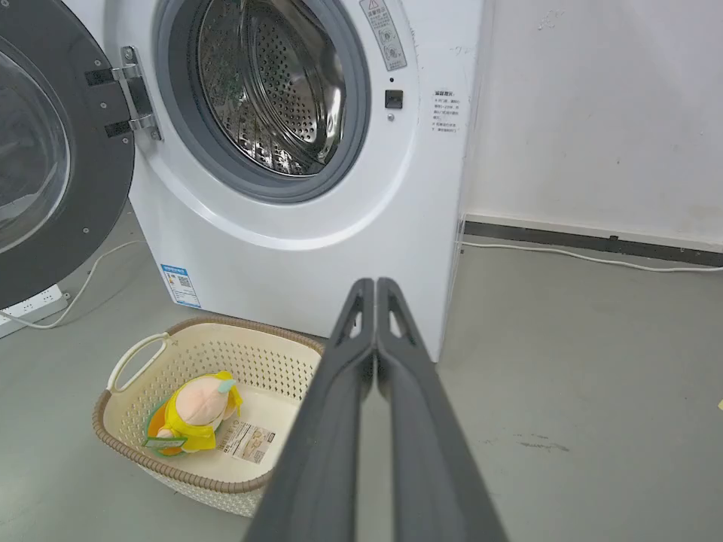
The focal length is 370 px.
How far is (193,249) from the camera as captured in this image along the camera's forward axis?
72.9cm

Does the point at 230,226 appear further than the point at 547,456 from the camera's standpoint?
Yes

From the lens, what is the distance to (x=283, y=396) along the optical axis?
25.98 inches

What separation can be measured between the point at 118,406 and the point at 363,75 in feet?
1.860

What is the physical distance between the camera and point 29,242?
515mm

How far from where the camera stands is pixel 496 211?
1.060 meters

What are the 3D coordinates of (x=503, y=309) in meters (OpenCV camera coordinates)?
(0.330, 0.090, 0.857)

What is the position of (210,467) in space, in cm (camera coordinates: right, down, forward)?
(-23.2, 30.3, 56.8)

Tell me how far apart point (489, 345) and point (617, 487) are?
1.026ft

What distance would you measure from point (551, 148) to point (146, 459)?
3.384ft

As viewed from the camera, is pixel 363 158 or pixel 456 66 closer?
pixel 456 66

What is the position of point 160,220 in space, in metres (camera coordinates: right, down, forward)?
(-0.388, -0.099, 0.711)

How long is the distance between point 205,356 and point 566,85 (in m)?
0.966

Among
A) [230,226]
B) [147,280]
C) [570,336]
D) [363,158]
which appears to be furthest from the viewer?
[147,280]

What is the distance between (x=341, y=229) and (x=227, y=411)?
329 mm

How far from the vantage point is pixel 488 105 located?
35.56 inches

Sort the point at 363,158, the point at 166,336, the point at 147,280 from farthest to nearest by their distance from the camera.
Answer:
the point at 147,280 > the point at 166,336 > the point at 363,158

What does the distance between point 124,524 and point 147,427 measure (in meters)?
0.132

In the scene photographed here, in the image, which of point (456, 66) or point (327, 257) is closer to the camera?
point (456, 66)

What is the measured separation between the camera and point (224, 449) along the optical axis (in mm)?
590

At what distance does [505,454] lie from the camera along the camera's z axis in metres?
0.583

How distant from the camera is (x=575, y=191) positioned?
960 millimetres

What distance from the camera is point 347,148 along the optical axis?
20.53 inches
